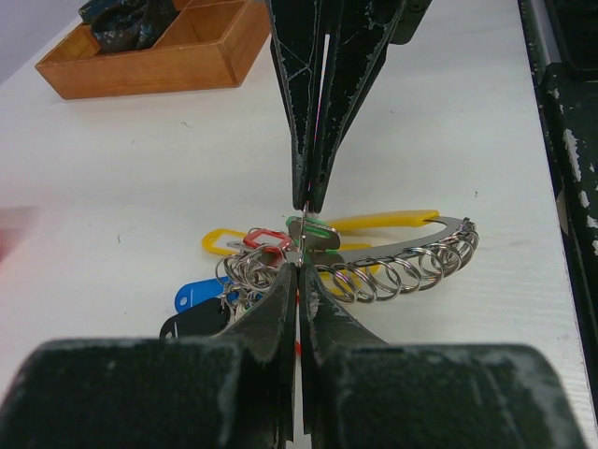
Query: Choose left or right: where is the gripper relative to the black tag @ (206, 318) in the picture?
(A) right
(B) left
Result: (A)
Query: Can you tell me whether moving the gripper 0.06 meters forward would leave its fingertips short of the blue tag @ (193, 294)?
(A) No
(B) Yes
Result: (A)
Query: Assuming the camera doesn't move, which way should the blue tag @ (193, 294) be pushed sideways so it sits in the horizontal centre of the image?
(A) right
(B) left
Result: (A)
